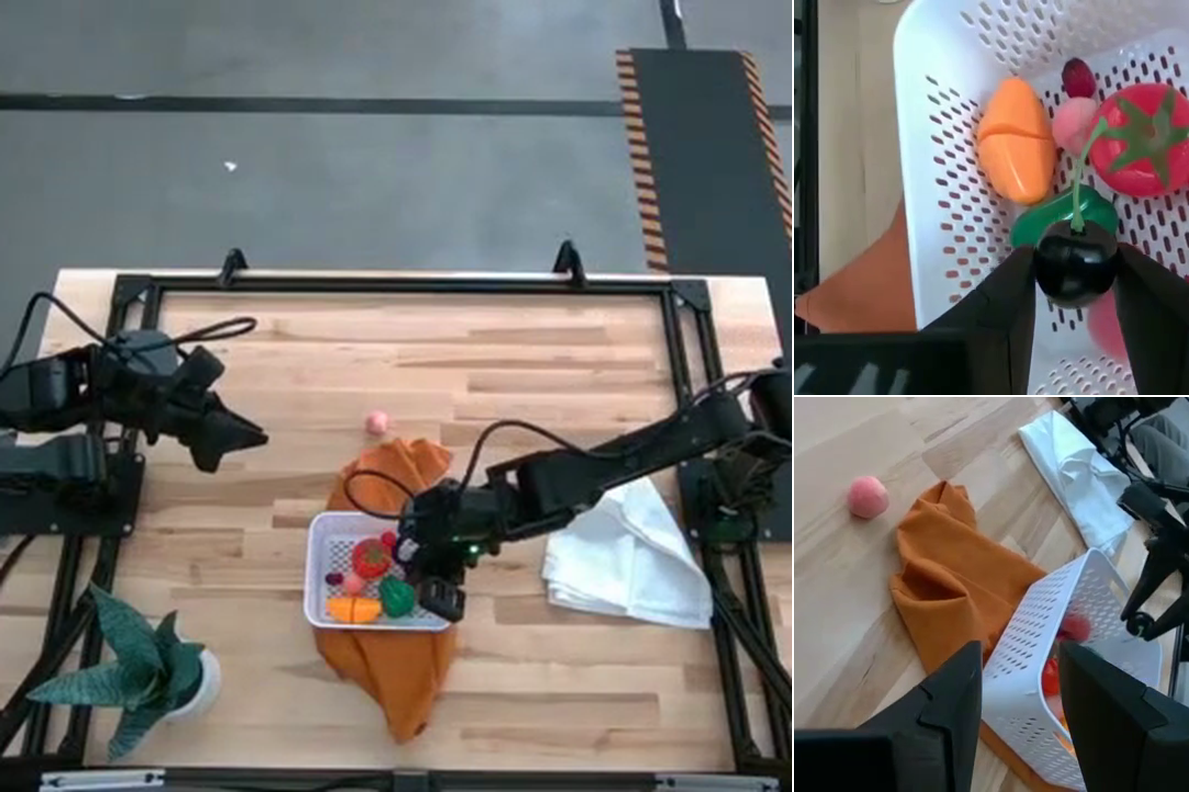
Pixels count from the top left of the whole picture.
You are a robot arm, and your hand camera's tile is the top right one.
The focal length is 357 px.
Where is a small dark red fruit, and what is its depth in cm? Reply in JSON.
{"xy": [1078, 77], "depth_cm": 20.1}
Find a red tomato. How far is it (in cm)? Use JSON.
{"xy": [1148, 141], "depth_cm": 15.6}
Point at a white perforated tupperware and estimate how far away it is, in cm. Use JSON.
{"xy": [962, 209], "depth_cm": 18.6}
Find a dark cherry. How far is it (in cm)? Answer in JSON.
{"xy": [1076, 263], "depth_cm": 9.1}
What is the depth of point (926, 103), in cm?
17.6
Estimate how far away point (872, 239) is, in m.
0.269
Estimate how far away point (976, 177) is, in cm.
19.9
